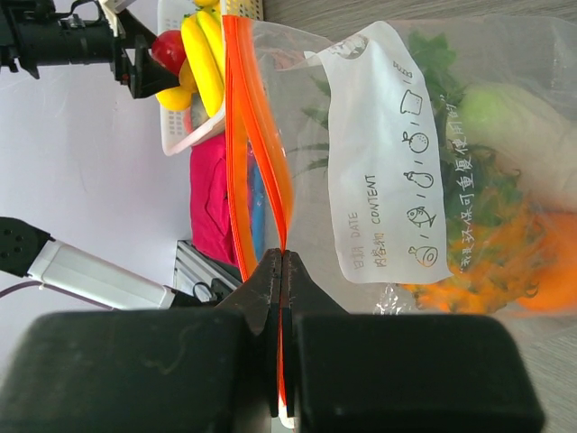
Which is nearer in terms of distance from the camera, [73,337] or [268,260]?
[73,337]

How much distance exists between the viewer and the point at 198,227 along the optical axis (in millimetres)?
719

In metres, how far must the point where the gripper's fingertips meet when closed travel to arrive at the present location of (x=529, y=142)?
0.240

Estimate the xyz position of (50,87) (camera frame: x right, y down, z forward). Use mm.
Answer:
(-446, -241, 652)

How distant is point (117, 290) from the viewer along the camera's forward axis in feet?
1.659

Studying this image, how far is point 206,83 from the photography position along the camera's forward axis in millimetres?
517

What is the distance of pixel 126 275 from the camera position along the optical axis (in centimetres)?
51.8

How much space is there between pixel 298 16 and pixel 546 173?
42.1cm

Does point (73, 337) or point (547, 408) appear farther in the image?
point (547, 408)

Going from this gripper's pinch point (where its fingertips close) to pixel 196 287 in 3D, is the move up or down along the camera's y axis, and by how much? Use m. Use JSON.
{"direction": "down", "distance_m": 0.143}

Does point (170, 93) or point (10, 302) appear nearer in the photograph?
point (170, 93)

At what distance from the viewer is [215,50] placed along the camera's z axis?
514 mm

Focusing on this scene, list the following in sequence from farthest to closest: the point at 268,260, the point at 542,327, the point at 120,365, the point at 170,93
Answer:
1. the point at 170,93
2. the point at 542,327
3. the point at 268,260
4. the point at 120,365

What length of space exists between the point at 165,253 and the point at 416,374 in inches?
35.79

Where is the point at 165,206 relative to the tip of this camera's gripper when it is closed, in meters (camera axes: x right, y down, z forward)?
(-0.296, -0.042, 0.698)

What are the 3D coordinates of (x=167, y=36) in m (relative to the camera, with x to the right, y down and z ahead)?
(-0.202, -0.296, 0.576)

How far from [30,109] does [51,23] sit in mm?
259

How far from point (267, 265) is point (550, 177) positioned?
0.862 feet

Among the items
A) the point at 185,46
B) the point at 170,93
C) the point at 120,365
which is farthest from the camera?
the point at 170,93

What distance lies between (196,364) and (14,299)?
87.2 centimetres

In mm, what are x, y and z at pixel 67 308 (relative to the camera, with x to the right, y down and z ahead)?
(-486, 203, 763)

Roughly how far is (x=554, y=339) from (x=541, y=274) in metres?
0.062

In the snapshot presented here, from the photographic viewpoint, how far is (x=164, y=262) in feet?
2.895

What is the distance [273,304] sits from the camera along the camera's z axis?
0.289ft

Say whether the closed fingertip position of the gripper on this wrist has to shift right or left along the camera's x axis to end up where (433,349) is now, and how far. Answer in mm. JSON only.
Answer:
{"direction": "right", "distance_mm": 16}

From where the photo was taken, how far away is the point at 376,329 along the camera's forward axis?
34mm

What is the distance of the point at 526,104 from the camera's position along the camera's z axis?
28.5cm
